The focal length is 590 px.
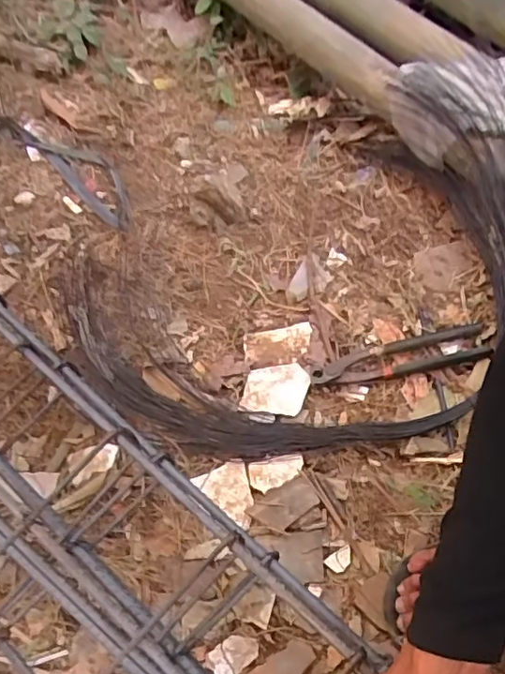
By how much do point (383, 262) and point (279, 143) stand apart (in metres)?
0.23

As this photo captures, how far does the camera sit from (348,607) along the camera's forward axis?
1.939 ft

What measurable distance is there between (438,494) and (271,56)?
66.9 cm

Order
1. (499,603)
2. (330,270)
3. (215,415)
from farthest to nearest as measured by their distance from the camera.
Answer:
(330,270), (215,415), (499,603)

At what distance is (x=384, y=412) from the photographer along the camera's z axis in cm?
69.9

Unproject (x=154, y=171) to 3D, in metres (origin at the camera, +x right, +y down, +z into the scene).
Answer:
(-0.129, -0.212, 0.890)

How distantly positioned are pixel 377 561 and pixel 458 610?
12.23 inches

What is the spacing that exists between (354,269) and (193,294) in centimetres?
21.2

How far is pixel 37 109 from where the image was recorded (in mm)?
949

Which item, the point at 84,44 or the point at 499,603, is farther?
the point at 84,44

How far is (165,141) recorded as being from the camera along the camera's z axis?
91.2 cm

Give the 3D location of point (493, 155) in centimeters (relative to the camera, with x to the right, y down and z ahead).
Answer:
(28.9, -20.3, 73.5)

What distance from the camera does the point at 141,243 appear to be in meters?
0.82

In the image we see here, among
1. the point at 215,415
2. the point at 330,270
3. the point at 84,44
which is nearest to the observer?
the point at 215,415

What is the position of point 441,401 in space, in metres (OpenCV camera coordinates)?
(0.231, 0.083, 0.691)

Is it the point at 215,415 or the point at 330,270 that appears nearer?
the point at 215,415

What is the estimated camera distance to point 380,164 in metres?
0.83

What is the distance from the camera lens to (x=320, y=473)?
2.230 feet

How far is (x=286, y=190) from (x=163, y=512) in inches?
18.03

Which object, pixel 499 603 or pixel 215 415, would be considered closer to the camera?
pixel 499 603

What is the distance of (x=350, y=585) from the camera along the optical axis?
605mm

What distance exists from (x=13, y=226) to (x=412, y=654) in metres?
0.77

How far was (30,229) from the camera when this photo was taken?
0.87 metres
